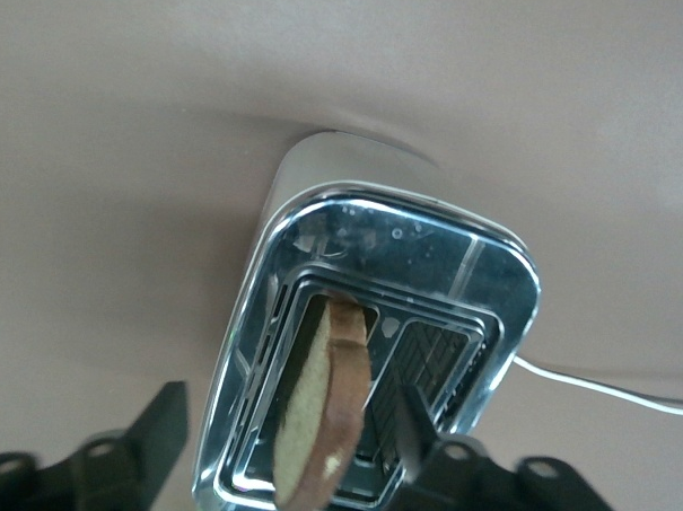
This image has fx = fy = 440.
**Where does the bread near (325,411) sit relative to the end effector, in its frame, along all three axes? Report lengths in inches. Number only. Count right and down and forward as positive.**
[0.4, 0.4, 0.4]

